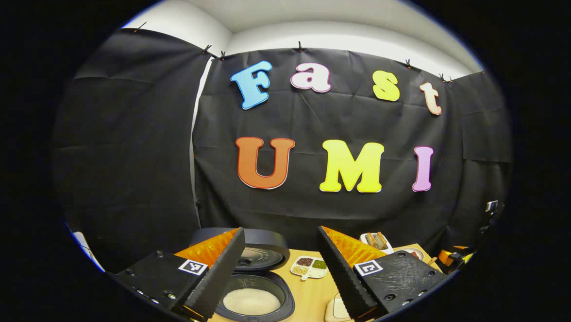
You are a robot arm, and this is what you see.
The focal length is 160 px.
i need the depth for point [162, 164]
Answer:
608 mm.
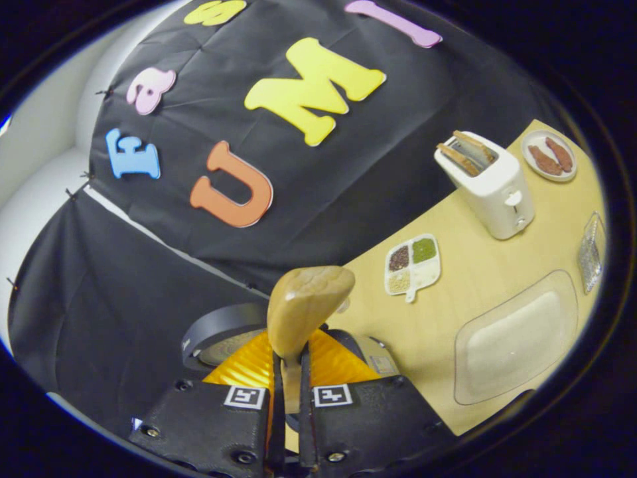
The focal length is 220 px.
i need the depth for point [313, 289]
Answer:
82 mm.
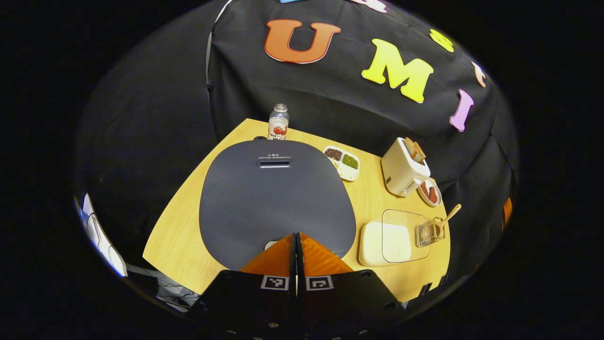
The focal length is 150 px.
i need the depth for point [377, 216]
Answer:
404 mm.
